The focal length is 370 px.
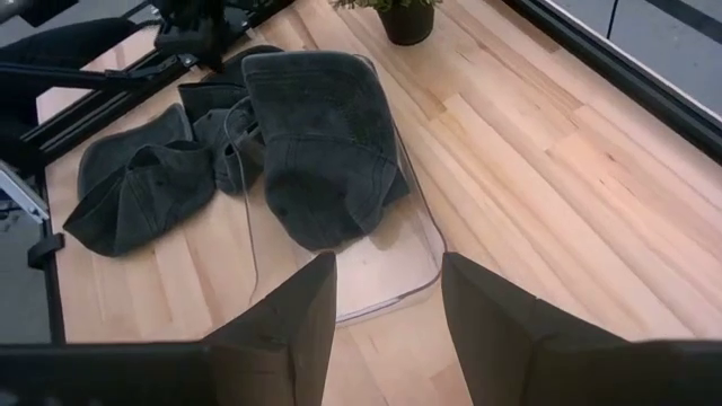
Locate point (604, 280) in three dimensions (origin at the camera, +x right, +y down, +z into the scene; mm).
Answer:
(229, 69, 337)

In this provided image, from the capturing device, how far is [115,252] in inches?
18.84

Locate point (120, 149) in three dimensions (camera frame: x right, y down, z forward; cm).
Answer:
(-35.5, -8.5, 54.2)

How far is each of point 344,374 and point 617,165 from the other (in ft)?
1.15

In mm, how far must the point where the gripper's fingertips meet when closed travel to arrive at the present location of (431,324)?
278

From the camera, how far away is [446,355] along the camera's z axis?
347mm

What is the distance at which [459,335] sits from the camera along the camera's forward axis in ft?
0.30

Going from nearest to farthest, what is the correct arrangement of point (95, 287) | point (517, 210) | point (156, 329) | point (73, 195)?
point (517, 210)
point (156, 329)
point (95, 287)
point (73, 195)

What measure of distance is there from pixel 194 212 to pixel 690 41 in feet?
5.84

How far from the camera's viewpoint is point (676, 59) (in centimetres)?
132.1

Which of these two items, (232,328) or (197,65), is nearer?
(232,328)

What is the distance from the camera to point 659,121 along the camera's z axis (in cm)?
37.9

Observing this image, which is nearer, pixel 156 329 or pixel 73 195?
pixel 156 329

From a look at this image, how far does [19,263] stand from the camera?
536mm

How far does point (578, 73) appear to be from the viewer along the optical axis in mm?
424

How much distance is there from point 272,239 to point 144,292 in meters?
0.18

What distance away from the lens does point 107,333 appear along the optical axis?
1.488 ft

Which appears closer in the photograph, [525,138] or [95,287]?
[525,138]

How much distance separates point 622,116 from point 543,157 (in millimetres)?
94

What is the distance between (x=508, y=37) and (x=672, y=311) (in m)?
0.35

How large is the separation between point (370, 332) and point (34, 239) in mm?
536

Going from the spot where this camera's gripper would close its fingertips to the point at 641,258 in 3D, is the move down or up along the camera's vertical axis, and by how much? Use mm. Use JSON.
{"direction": "down", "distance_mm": 30}

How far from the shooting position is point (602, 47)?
419 millimetres

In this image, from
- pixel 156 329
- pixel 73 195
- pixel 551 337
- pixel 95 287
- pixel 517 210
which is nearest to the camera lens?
pixel 551 337

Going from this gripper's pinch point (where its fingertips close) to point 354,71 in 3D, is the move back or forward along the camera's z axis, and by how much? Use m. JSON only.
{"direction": "forward", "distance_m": 0.206}

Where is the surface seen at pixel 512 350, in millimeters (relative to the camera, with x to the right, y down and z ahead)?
(29, 27, 68)

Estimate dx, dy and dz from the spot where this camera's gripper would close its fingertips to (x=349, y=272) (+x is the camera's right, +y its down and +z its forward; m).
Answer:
(-0.020, 0.054, 0.294)
